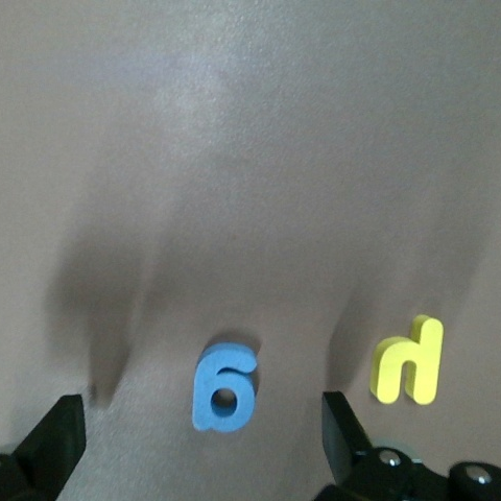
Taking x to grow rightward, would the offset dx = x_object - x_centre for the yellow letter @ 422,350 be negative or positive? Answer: positive
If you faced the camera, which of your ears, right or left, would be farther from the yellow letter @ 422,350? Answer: right
